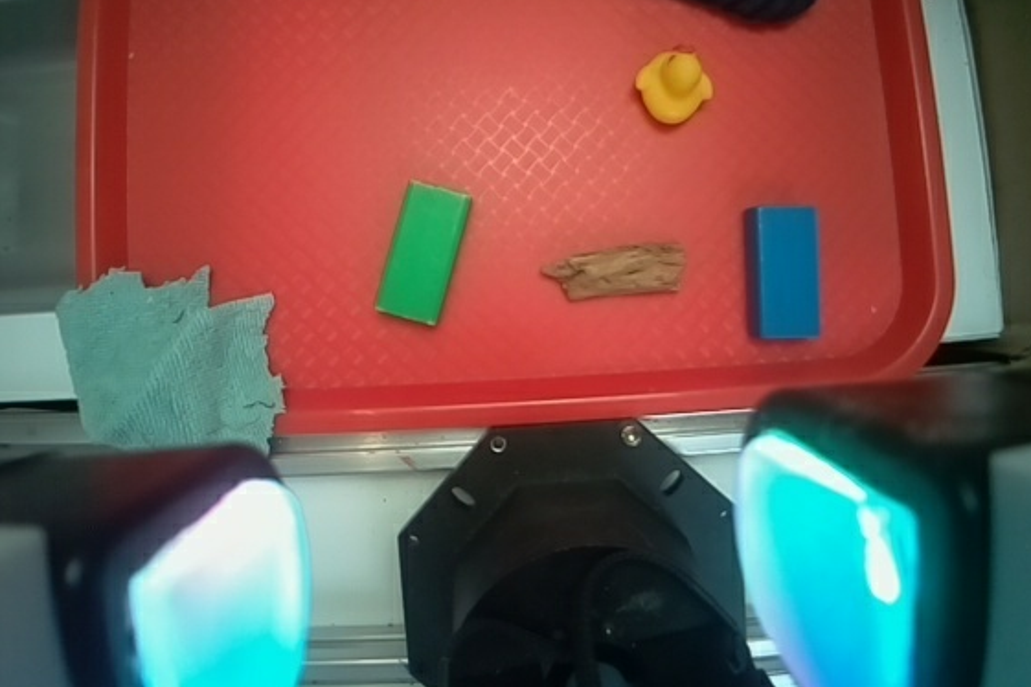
Before I pick it up, is the blue block at (x=783, y=270) wider than 5 cm?
no
How far apart, point to point, are the blue block at (x=783, y=270) and the green block at (x=423, y=252)?
about 16.0 cm
How far is the teal cloth at (x=166, y=360) from where the picture was taken?
about 26.5 cm
How long is the green block at (x=423, y=252) in actual size?
about 6.0 cm
The brown wood chip at (x=616, y=270): how wide?
about 2.1 cm
Determine whether the green block at (x=423, y=252) is narrower than 1.2 cm.
no
In the real world, how long is the blue block at (x=783, y=270)?
about 6.0 cm
Actual length of the brown wood chip at (x=616, y=270), please.
about 6.0 cm
